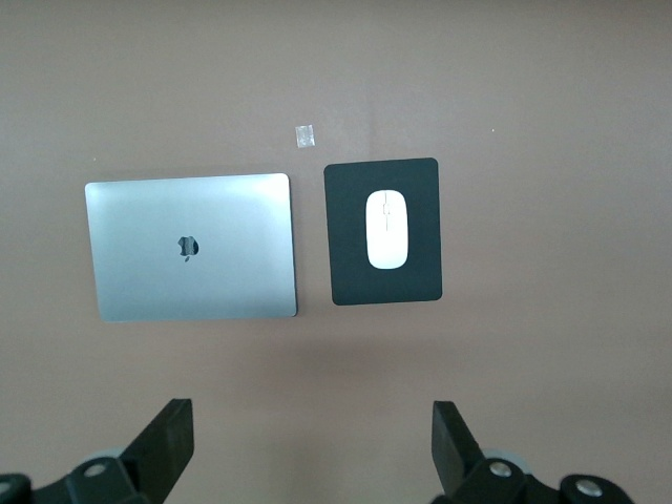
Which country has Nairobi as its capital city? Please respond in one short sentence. Nairobi is the capital city of Kenya.
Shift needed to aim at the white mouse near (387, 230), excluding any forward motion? right by 8.0 cm, up by 6.2 cm
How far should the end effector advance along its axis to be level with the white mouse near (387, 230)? 43.4 cm
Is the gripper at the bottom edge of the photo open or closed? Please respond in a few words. The gripper is open.
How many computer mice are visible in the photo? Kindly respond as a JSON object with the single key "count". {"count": 1}
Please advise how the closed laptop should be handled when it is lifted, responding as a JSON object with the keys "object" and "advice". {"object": "laptop", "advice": "Grip it gently but securely, keep it level, and avoid pressing on the lid or dropping it."}
